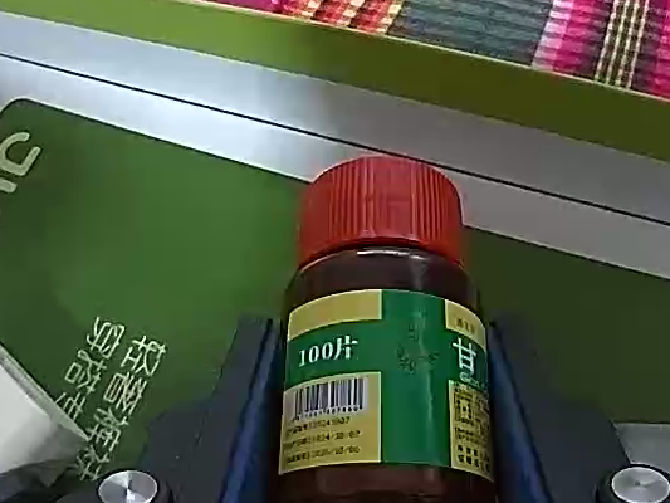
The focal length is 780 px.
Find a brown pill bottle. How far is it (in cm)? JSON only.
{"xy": [381, 458], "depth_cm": 8.9}
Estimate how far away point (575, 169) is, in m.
0.140
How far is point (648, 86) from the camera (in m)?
0.169
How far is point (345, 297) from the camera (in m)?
0.105
